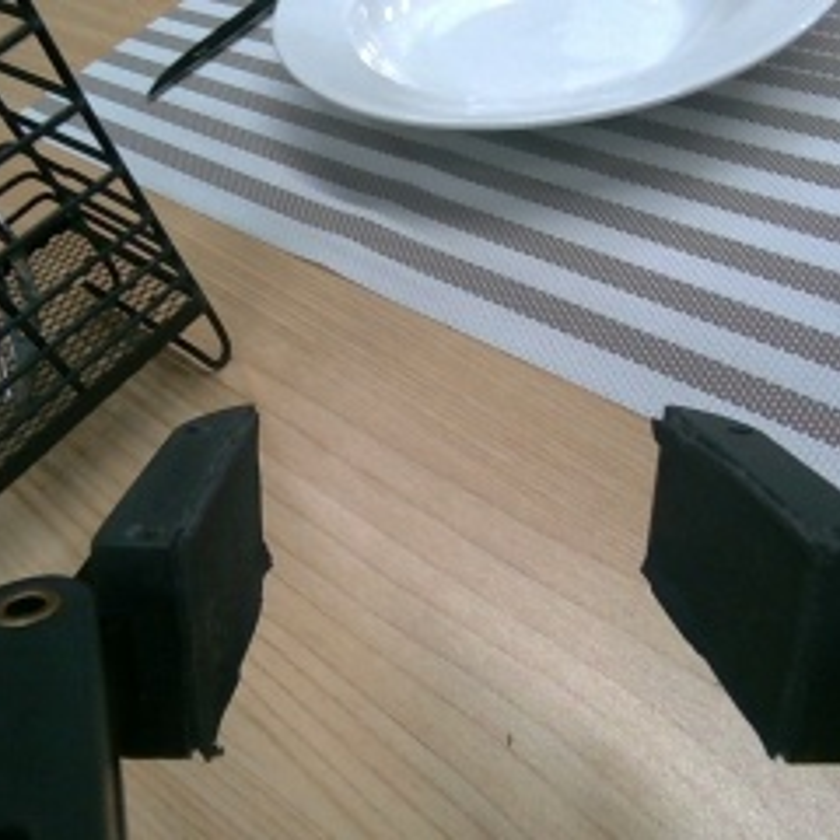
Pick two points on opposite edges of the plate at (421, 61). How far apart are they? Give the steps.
Real size ≈ 15.8 cm
Opposite edges: (285, 64), (754, 64)
Size in the image = 754 - 285 = 469 px
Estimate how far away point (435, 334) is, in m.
0.23
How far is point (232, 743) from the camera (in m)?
0.17
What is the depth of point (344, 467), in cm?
21.2
